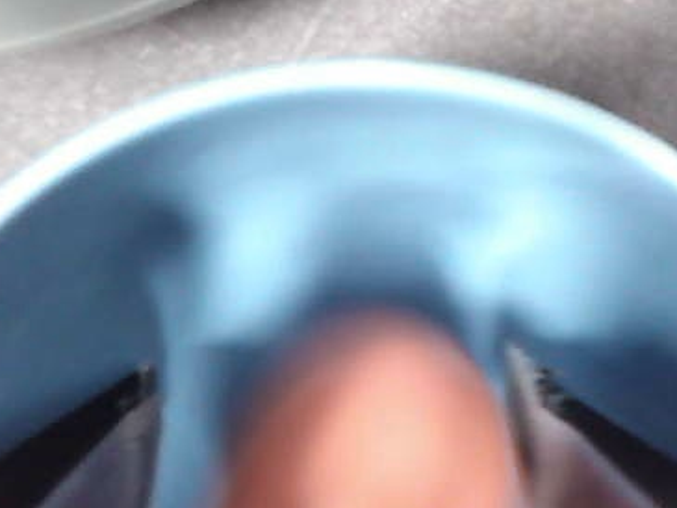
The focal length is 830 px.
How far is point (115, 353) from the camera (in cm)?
13.3
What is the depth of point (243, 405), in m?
0.139
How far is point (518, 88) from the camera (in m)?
0.094
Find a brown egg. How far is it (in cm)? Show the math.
Location: (373, 488)
Opposite edges: (225, 493), (518, 493)
Size in the image = 518 − 225 = 293 px
Actual size ≈ 4.2 cm
Distance from the camera = focal length × actual size ÷ size in the image = 830 × 4.2 ÷ 293 = 11.9 cm
